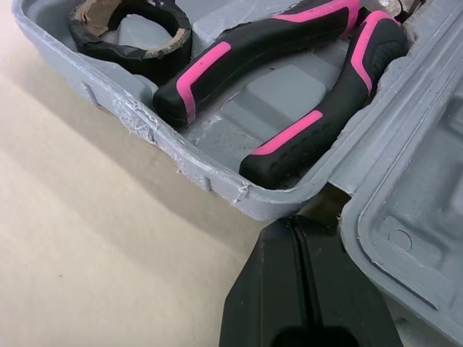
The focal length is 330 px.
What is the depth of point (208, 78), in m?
0.106
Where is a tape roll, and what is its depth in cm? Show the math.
Location: (97, 17)
Endpoints: (75, 42), (191, 42)
Span in the image = 191 − 75 = 116 px
Physical span ≈ 3.9 cm
Distance = focal length × physical span ÷ span in the image = 330 × 3.9 ÷ 116 = 11.1 cm
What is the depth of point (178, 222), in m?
0.103
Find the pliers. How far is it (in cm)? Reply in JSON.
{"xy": [314, 22], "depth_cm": 12.9}
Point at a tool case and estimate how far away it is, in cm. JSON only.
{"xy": [432, 162], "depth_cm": 11.2}
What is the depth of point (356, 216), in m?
0.087
